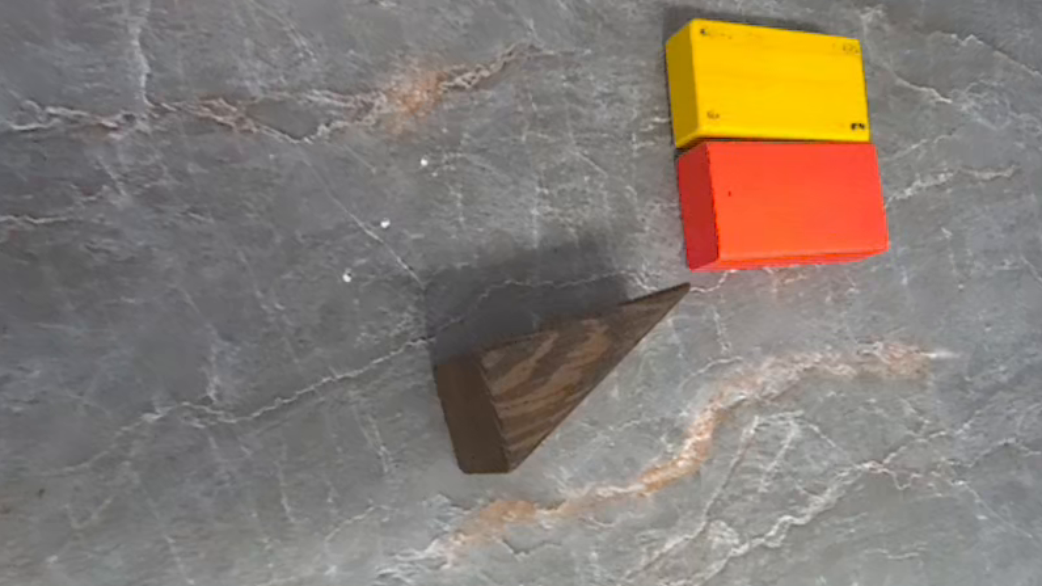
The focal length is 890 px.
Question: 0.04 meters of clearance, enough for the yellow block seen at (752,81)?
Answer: yes

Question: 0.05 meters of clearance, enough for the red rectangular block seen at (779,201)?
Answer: yes

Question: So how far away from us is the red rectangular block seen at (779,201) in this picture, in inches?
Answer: 9

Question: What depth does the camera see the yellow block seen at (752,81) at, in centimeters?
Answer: 24

